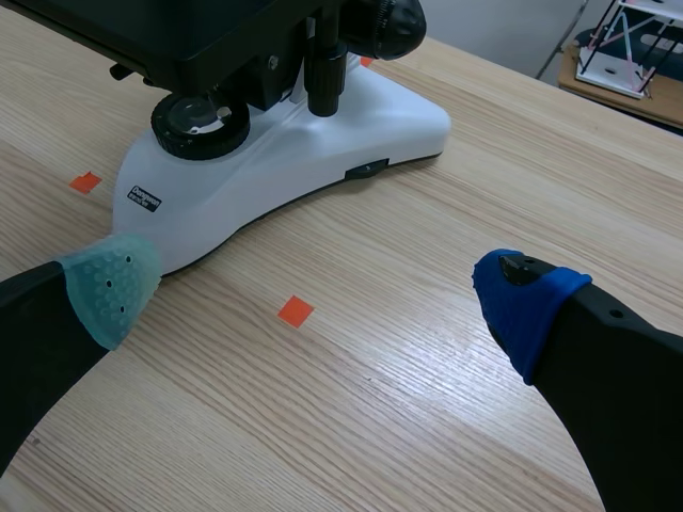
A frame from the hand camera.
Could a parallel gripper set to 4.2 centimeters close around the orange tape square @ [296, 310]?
Yes.
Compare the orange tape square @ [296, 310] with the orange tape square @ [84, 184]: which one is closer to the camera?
The orange tape square @ [296, 310].
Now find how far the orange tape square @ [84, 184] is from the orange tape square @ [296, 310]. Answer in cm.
21 centimeters.
